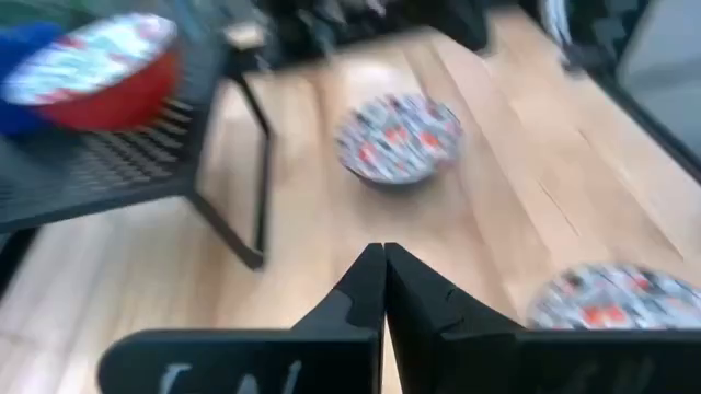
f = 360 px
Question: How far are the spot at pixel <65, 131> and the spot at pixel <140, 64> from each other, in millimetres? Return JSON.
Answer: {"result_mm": 134}

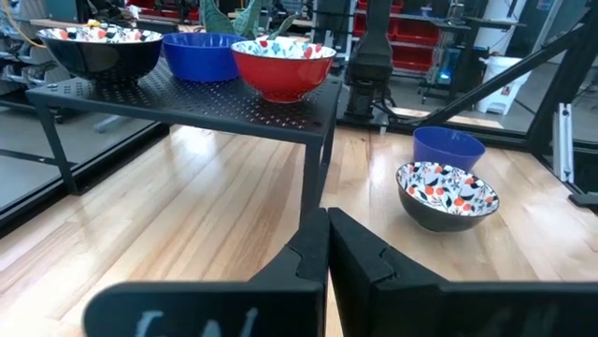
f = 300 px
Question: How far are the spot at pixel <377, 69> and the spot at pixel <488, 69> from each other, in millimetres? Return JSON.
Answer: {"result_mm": 3422}

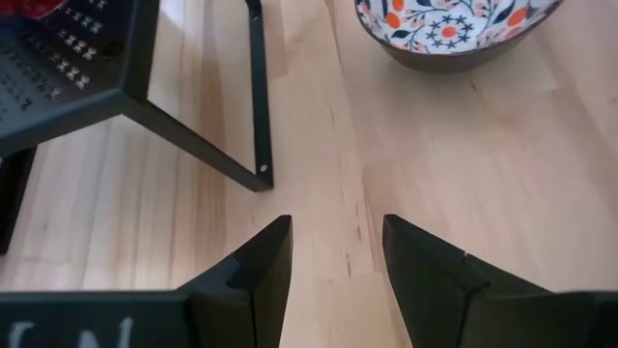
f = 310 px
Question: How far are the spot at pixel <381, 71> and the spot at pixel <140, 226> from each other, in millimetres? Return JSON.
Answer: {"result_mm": 242}

